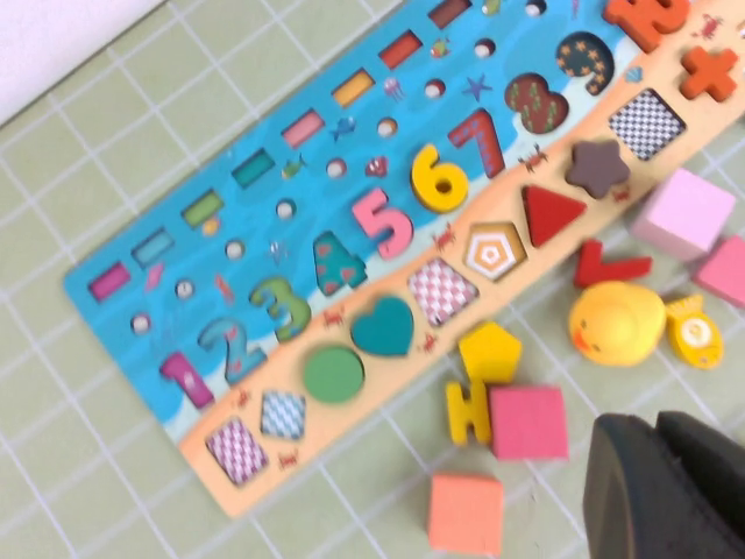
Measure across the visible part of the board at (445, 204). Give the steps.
Physical size ~ 18.9 cm
Edges: (334, 63), (516, 295)
Apparent size = sqrt((516 - 334)**2 + (295 - 63)**2) = 295 px
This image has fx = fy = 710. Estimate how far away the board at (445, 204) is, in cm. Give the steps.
Distance from the camera = focal length * physical size / apparent size = 710 * 18.9 / 295 = 45.5 cm
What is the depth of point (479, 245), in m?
0.429
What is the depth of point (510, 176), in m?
0.435
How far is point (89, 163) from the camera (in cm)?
46.2
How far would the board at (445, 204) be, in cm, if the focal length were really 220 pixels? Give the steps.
Distance from the camera = focal length * physical size / apparent size = 220 * 18.9 / 295 = 14.1 cm
